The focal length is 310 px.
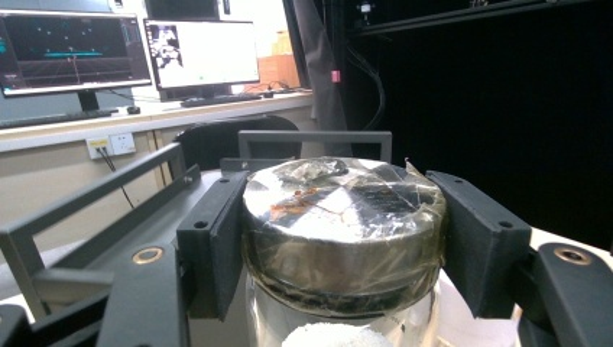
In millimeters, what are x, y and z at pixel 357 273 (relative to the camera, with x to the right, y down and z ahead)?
(11, 22, 68)

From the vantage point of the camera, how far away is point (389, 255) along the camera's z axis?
0.07m

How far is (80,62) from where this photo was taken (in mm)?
1477

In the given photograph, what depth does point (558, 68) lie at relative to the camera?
1.03m

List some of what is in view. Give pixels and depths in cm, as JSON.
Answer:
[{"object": "shiny metal lid", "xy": [343, 224], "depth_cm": 7.2}]

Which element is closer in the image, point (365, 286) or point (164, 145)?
point (365, 286)

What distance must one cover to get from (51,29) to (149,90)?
51.5 cm

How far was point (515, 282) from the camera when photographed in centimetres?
7.0

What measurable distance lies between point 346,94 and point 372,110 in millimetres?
165

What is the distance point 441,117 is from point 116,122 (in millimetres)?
1437

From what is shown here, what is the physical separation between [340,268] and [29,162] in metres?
1.53

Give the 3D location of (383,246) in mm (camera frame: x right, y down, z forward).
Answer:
(17, 15, 67)

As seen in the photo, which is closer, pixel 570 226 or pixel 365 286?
pixel 365 286

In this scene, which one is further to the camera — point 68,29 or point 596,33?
point 68,29

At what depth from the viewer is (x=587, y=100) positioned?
3.268ft

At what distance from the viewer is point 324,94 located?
161.9 centimetres

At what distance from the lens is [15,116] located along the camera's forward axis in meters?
1.38

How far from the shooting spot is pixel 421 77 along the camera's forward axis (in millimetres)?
1445
